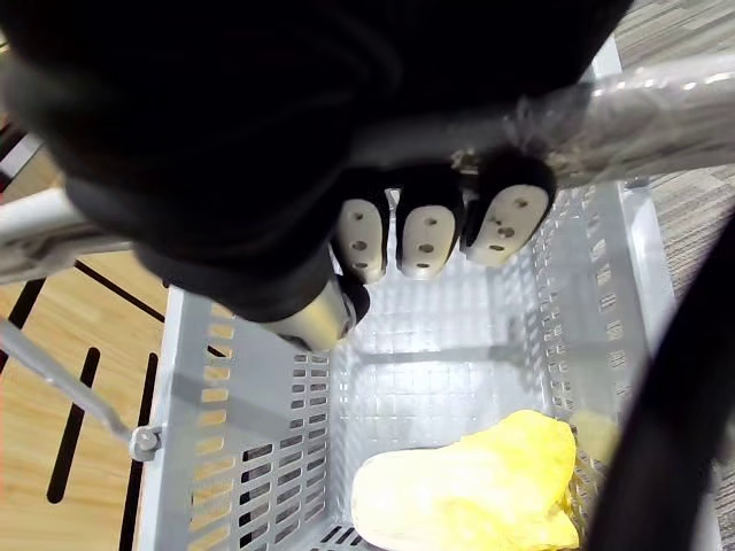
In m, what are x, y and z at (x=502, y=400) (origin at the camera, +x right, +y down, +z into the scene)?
(0.124, 0.097, 0.302)

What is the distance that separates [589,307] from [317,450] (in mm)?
254

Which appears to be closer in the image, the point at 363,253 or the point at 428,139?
the point at 428,139

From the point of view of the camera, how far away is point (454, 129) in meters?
0.067

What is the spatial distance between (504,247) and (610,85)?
4.0cm

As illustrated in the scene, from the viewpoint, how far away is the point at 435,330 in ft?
1.116

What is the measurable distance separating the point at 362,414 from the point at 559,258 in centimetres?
22.2

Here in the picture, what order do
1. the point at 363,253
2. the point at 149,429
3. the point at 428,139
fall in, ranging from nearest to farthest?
the point at 428,139, the point at 363,253, the point at 149,429

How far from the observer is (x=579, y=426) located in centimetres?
18.8

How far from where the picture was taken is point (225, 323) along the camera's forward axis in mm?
235

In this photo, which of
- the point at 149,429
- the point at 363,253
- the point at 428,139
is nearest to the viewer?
the point at 428,139

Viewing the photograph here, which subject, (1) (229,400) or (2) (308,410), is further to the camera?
(2) (308,410)

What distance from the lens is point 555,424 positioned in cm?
21.7

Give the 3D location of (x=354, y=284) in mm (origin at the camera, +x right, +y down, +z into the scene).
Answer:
(-2, -1, 109)

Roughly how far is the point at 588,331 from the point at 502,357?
0.152m

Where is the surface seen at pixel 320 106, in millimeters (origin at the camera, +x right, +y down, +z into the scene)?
(-6, -27, 51)

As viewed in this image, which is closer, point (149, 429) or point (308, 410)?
point (149, 429)

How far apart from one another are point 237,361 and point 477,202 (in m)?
0.207

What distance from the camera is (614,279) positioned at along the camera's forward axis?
138 millimetres

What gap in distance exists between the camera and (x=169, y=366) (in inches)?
7.85

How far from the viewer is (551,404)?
0.855ft

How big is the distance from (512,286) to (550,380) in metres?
0.092

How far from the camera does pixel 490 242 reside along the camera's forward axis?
0.298 ft
